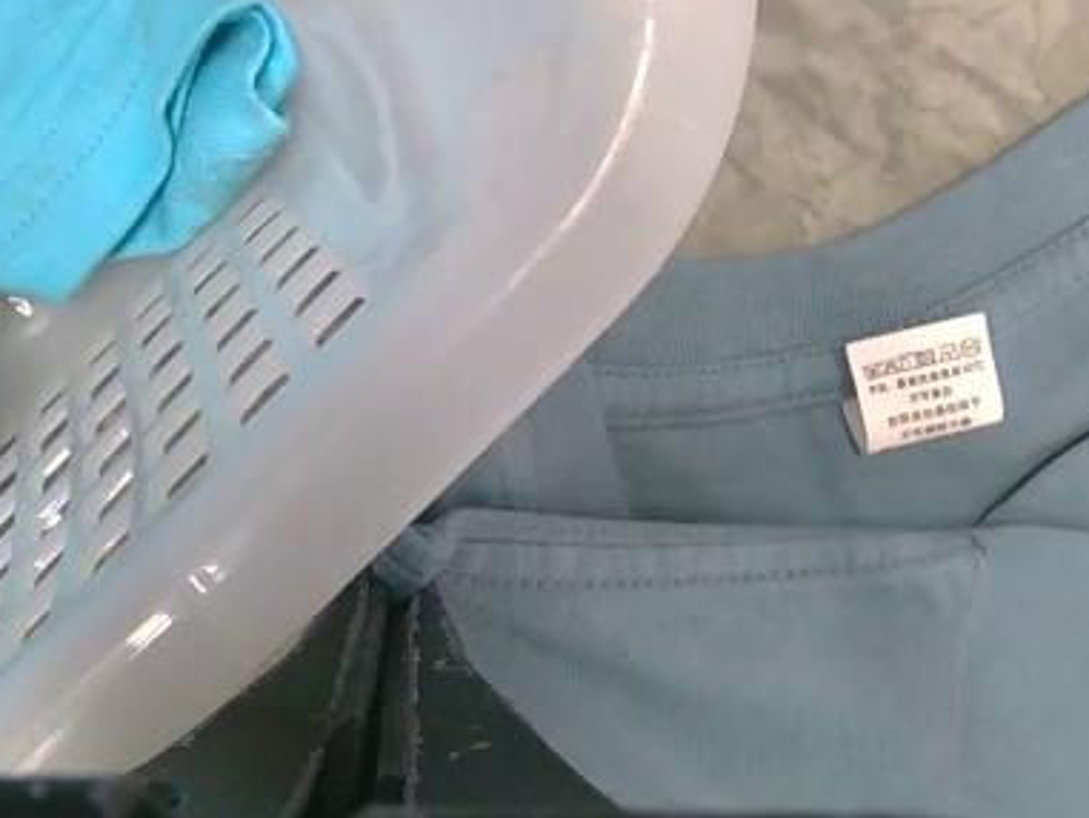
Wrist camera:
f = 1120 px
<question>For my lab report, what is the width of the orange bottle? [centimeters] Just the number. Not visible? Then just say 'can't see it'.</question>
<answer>can't see it</answer>
